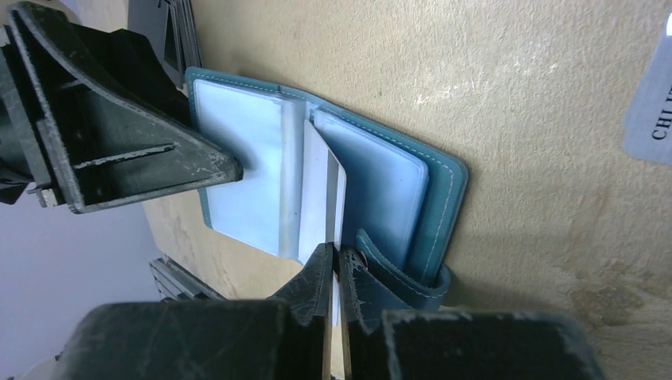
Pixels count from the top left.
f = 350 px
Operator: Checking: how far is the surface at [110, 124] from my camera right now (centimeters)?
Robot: 17.7
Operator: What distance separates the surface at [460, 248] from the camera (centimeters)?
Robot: 12.1
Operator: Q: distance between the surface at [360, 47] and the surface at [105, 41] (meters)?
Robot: 0.165
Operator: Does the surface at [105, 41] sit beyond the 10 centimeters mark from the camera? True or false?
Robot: true
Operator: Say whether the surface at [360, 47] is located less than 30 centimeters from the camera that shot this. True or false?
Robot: true
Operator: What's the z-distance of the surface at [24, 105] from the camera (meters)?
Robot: 0.167
